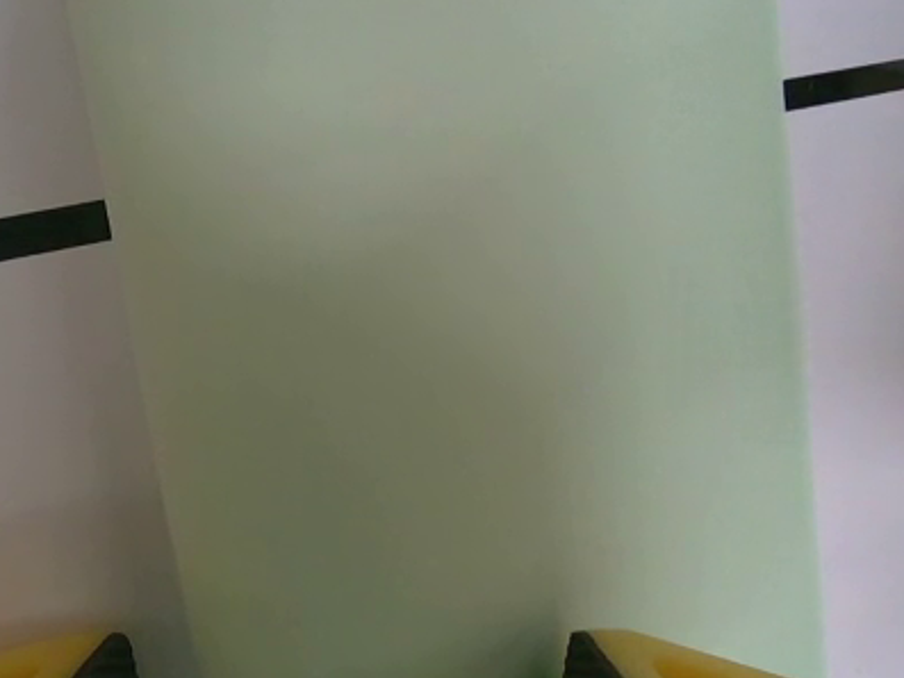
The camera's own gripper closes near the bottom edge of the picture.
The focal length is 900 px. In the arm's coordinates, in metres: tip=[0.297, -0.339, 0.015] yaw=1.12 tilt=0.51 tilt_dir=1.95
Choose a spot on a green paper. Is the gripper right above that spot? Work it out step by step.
Green paper: pixel (433, 69)
Where the gripper would land: (333, 651)
Error right in the picture ~ 0.011 m
Error up in the picture ~ 0.063 m
Picture right, in the arm's axes = (cos(yaw), sin(yaw)) = (cos(1.12), sin(1.12)) = (0.436, 0.900)
Picture up, in the arm's axes = (-sin(yaw), cos(yaw)) = (-0.900, 0.436)
Move = error right * picture right + error up * picture up = 0.011 * (0.436, 0.900) + 0.063 * (-0.900, 0.436) = (-0.052, 0.037) m
New position = tip + move = (0.297, -0.339) + (-0.052, 0.037) = (0.245, -0.302) m
Length of the move = sqrt((-0.052)**2 + 0.037**2) = 0.064 m
Lined up (within 0.02 m)? 0.064 >= 0.02, so no
